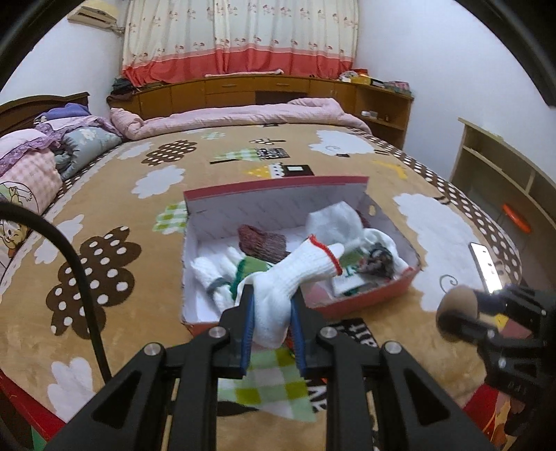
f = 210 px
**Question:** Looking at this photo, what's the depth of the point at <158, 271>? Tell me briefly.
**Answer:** The point at <158, 271> sits 27.3 cm from the camera.

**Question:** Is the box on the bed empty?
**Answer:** No, there are several cloth items in it.

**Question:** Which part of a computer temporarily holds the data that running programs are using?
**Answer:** RAM, the main memory

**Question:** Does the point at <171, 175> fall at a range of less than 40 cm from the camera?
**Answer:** No.

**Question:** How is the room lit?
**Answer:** Brightly, with daylight from the window

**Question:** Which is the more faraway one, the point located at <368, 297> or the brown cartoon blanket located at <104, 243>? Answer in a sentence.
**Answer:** Of the two, the point located at <368, 297> and the brown cartoon blanket located at <104, 243>, the farther is the brown cartoon blanket.

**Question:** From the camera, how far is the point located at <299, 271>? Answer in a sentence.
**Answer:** The point located at <299, 271> lies at roughly 11.5 cm from the camera.

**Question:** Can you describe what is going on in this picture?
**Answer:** A black gripper is holding a white cloth item with a red edge over an open box of rolled-up cloth items. The box sits on a bed with a brown patterned cover. Behind the bed are wooden furniture and a curtained window.

